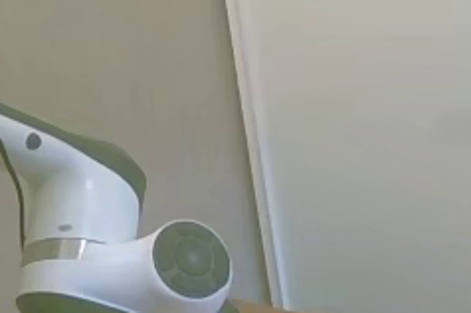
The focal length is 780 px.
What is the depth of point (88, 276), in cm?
63.3
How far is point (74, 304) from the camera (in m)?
0.630
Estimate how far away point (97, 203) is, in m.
0.669
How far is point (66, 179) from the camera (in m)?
0.672
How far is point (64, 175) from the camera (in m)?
0.672
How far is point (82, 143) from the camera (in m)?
0.680
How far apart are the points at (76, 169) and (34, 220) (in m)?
0.057
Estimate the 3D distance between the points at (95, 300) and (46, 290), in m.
0.040
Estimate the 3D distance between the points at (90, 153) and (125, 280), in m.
0.125
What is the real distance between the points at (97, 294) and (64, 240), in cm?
5.4
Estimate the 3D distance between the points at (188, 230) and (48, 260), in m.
0.117
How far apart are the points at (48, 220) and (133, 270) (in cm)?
9.2
